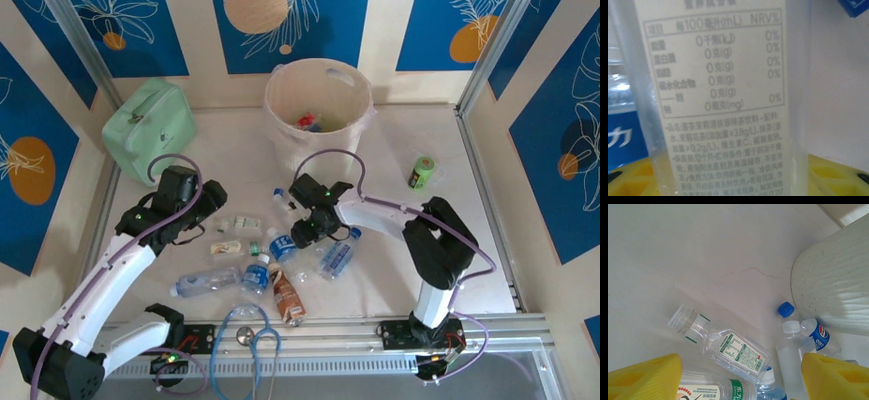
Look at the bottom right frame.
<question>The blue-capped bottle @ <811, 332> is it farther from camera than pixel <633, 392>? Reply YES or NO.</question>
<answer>YES.</answer>
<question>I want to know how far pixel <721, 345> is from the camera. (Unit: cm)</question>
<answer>21.9</answer>
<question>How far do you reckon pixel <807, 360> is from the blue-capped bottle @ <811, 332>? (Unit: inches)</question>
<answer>9.7</answer>
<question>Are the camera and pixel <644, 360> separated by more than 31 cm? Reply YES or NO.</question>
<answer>NO.</answer>
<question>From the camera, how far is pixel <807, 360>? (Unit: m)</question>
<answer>0.086</answer>
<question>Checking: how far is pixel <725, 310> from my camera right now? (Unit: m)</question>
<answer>0.287</answer>
